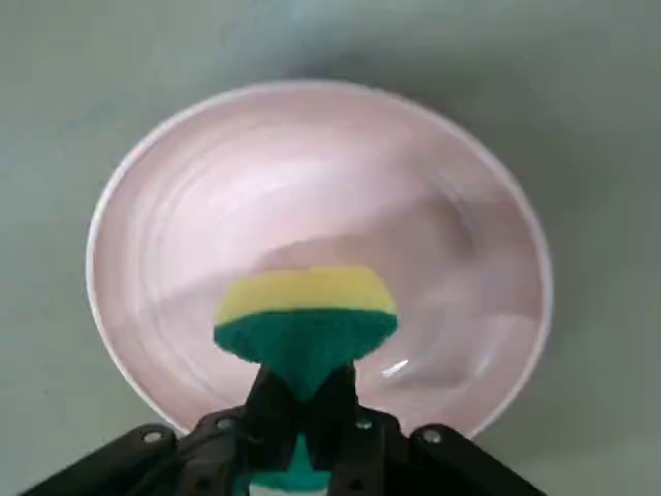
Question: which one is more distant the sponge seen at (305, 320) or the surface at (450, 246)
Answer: surface at (450, 246)

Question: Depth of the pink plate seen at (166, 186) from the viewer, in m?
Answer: 0.170

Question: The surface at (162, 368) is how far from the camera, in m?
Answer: 0.204

